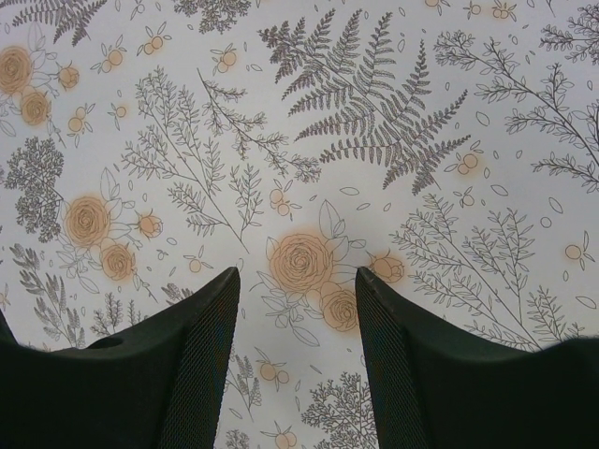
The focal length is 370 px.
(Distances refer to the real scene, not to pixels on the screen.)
The distance from pixel (192, 277) to pixel (470, 219) is 18.9 cm.
The estimated depth of pixel (145, 82) from the camera is 27.4 cm.
From the camera's viewpoint, the farther of pixel (192, 277) and pixel (470, 219) is pixel (192, 277).
In this image, the depth of pixel (323, 135) is roughly 24.4 cm.
Looking at pixel (330, 415) and pixel (99, 53), the camera sits closer to pixel (330, 415).
